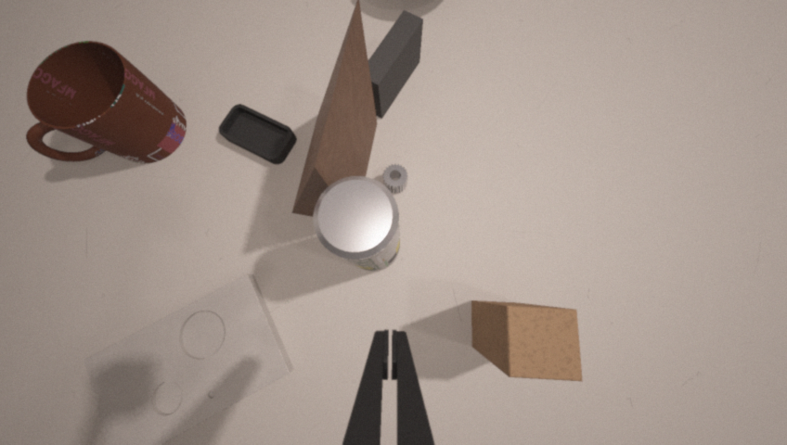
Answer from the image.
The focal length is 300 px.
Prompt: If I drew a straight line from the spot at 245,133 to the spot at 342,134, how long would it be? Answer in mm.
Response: 186

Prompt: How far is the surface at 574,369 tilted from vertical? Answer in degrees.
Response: 90

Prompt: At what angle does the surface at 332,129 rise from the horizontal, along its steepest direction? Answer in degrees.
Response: 90

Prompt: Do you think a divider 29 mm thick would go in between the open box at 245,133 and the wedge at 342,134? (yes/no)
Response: No.

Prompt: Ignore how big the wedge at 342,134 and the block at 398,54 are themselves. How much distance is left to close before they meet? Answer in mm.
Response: 8

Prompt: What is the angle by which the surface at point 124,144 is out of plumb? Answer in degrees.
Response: 3

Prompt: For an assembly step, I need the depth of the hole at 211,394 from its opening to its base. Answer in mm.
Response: 3

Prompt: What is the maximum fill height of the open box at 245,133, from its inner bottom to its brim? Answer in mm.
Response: 11

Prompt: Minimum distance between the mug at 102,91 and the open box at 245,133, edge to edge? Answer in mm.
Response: 46

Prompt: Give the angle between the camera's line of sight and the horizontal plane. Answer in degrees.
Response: 77

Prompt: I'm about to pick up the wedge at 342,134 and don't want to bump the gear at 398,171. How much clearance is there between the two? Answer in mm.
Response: 21

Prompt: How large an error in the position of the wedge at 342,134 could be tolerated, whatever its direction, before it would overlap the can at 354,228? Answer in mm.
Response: 4

